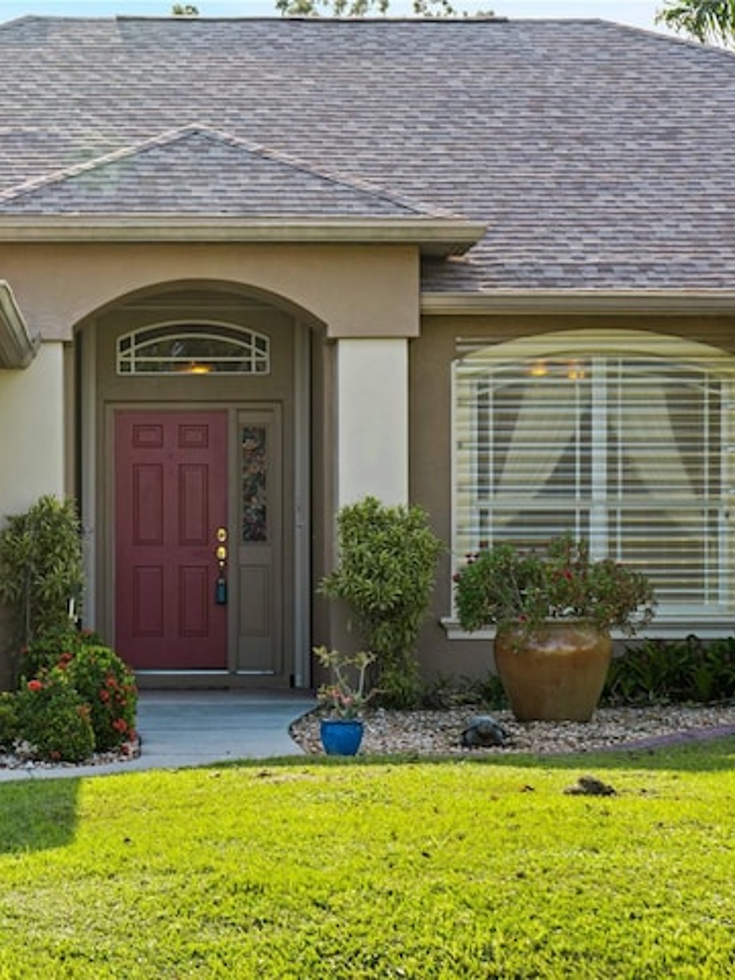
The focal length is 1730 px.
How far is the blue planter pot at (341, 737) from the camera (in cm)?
996.9
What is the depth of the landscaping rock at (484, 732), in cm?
1048.4
